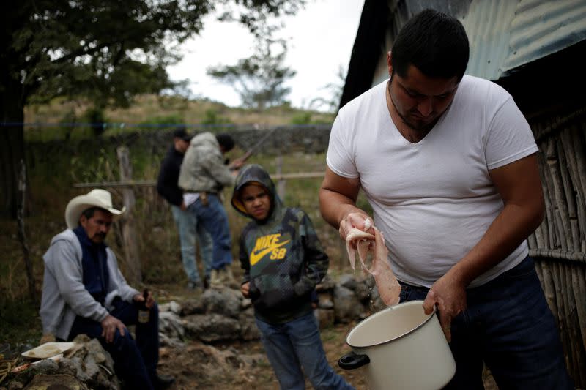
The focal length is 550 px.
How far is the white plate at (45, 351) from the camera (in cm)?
363.8
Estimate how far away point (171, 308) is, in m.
6.215
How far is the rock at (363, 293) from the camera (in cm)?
666.8
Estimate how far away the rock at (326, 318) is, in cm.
634.4
